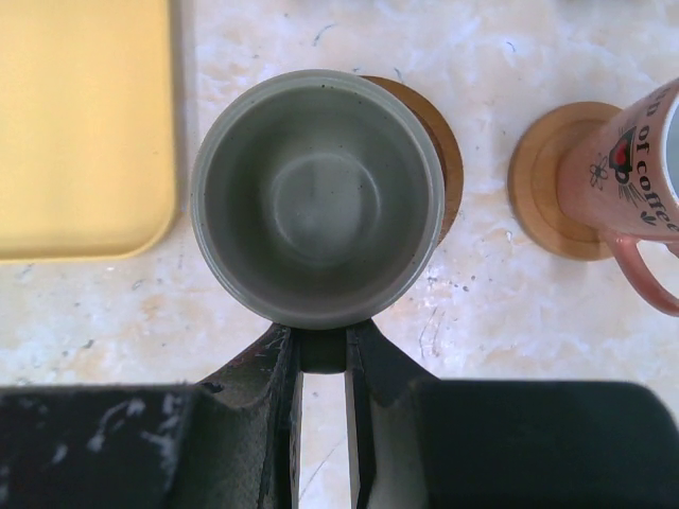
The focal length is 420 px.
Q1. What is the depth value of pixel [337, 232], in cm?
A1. 14.1 centimetres.

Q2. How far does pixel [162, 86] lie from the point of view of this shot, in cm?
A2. 22.8 centimetres.

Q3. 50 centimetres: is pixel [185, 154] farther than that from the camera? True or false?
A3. False.

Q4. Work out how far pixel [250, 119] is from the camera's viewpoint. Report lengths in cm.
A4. 11.1 centimetres.

